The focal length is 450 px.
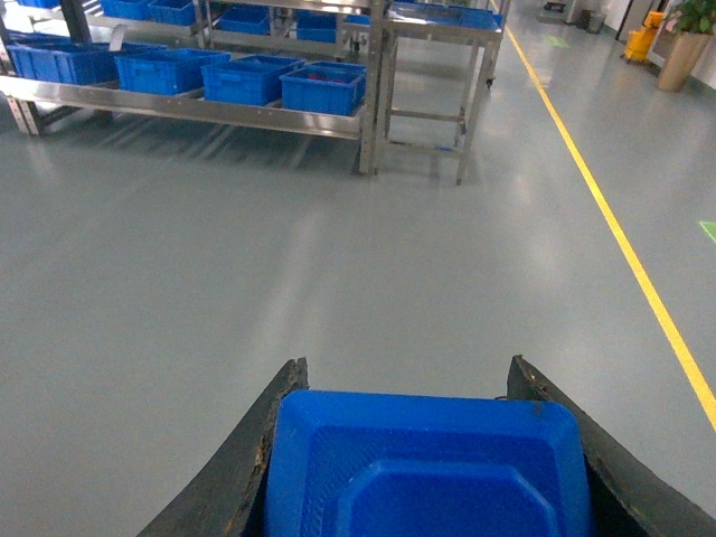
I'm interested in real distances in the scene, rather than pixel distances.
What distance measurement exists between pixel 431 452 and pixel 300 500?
2.0cm

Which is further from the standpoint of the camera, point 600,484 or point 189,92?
point 189,92

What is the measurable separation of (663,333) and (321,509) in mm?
1958

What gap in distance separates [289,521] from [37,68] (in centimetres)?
291.3

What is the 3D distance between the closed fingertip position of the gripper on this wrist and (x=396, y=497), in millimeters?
41

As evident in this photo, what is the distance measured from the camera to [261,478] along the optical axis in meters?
0.063

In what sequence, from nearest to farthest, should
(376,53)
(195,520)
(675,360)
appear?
(195,520), (675,360), (376,53)

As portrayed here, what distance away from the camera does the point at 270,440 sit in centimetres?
6.8

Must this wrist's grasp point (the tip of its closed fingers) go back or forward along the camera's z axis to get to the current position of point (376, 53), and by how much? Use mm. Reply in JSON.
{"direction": "forward", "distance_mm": 1942}

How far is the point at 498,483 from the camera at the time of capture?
6.2 centimetres

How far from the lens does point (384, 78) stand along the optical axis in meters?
2.192

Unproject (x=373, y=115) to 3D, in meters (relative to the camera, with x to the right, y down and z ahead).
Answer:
(0.034, -0.835, 2.289)

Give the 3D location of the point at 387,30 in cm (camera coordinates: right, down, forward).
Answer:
(9.9, -115.0, 207.0)

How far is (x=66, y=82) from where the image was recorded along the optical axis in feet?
7.345

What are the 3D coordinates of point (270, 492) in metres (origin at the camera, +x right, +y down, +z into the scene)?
(-0.014, 0.030, 0.064)

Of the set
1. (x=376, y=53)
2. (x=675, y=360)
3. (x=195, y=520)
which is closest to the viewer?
(x=195, y=520)

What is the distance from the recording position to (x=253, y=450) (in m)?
0.065

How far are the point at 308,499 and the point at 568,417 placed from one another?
4.1 cm

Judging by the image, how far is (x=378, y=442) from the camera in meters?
0.063

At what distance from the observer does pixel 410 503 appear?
6.0 cm

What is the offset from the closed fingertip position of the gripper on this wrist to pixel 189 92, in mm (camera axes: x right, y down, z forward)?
(-929, -1004, 2247)

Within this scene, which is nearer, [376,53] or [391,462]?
[391,462]

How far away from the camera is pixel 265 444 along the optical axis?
6.7 cm

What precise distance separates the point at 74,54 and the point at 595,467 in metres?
2.804

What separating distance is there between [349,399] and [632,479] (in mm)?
42

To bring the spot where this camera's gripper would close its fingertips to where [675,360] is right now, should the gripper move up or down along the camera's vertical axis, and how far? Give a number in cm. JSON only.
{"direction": "down", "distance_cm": 25.9}
